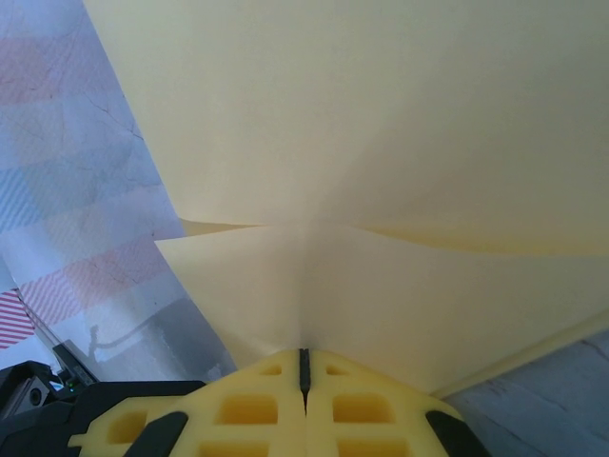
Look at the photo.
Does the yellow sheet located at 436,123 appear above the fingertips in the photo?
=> yes
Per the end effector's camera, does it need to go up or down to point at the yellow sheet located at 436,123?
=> up
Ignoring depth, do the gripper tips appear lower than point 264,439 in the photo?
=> no
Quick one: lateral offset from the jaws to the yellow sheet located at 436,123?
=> right by 0.017 m
